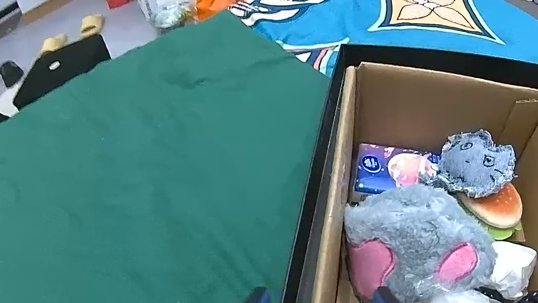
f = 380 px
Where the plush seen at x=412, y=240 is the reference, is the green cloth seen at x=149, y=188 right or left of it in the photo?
left
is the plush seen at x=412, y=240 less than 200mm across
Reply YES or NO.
YES
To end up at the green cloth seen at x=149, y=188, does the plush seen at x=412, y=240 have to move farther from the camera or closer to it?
farther
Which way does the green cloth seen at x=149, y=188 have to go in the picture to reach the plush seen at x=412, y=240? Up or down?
down
